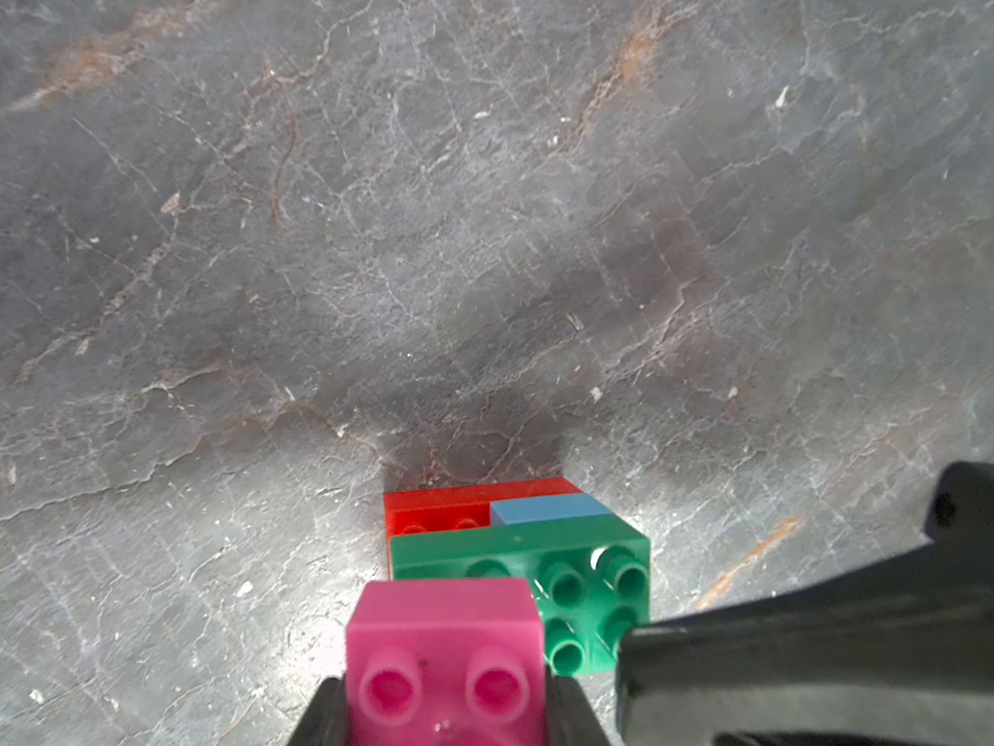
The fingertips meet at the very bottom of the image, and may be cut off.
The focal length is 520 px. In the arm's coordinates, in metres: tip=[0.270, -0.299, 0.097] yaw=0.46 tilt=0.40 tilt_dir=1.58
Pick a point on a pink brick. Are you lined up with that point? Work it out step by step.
Pink brick: at (445, 708)
Going straight down, the gripper lands at: (441, 717)
Offset right in the image ~ -0.001 m
Offset up in the image ~ 0.009 m
Image right, in the arm's axes = (cos(yaw), sin(yaw)) = (cos(0.46), sin(0.46)) = (0.896, 0.444)
Image up, in the arm's axes = (-sin(yaw), cos(yaw)) = (-0.444, 0.896)
Move = offset right * image right + offset up * image up = -0.001 * (0.896, 0.444) + 0.009 * (-0.444, 0.896) = (-0.005, 0.008) m
Goal = tip + move = (0.270, -0.299) + (-0.005, 0.008) = (0.265, -0.291) m
Length of the move = sqrt((-0.005)**2 + 0.008**2) = 0.009 m
Lined up (within 0.02 m)? 0.009 < 0.02, so yes
